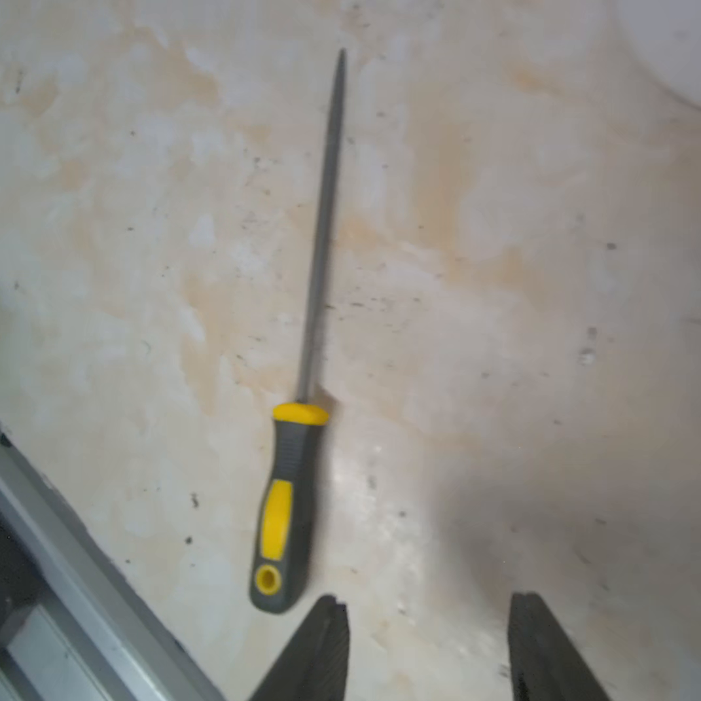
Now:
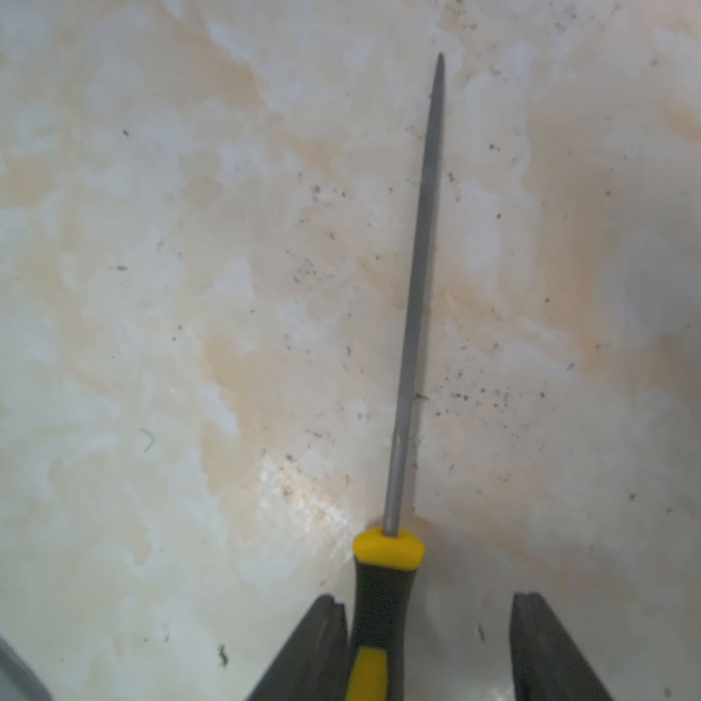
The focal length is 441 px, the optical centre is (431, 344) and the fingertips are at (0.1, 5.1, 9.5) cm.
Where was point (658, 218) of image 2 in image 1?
[505, 155]
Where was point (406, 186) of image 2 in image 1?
[318, 151]
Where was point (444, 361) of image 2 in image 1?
[346, 279]
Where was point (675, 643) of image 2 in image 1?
[519, 489]
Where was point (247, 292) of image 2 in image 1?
[210, 239]
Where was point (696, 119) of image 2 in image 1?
[535, 74]
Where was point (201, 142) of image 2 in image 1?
[180, 134]
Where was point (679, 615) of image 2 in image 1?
[522, 468]
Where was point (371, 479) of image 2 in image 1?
[293, 369]
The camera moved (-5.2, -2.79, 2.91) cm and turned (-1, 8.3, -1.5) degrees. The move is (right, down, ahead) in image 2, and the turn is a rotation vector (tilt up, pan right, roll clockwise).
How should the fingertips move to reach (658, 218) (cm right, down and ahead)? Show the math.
Match in image 1: (505, 155)
Lens distortion: small
Corrected for the turn = (505, 155) rotated by (1, -8.3, 1.5) degrees = (446, 150)
Parallax in x = 446 - 658 = -212 px
Pixels from centre = 446 - 431 = 15 px
Depth = (focal length * move right - pixels from centre * move ahead) / parallax = (441 * (-5.2) - 15 * 2.91) / (-212) = (-2293.2 - 43.65) / (-212) = -2336.85 / (-212) = 11.0 cm
Right of the camera ≈ 5.7 cm
Down from the camera ≈ -2.9 cm
Offset = (right, down, depth) - fingertips = (5.7, -2.9, 11.0) - (0.1, 5.1, 9.5) = (5.6, -8.0, 1.5) cm
Between the fingers? no
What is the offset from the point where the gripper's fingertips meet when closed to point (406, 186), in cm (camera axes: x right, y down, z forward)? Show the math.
Match in image 1: (318, 151)
Lens distortion: small
Corrected for the turn = (318, 151) rotated by (1, -8.3, 1.5) degrees = (251, 128)
Parallax in x = 251 - 406 = -155 px
Pixels from centre = 251 - 431 = -180 px
Depth = (focal length * move right - pixels from centre * move ahead) / parallax = (441 * (-5.2) - (-180) * 2.91) / (-155) = (-2293.2 - (-523.8)) / (-155) = -1769.4 / (-155) = 11.4 cm
Right of the camera ≈ -0.7 cm
Down from the camera ≈ -3.8 cm
Offset = (right, down, depth) - fingertips = (-0.7, -3.8, 11.4) - (0.1, 5.1, 9.5) = (-0.8, -8.9, 1.9) cm
Between the fingers? no
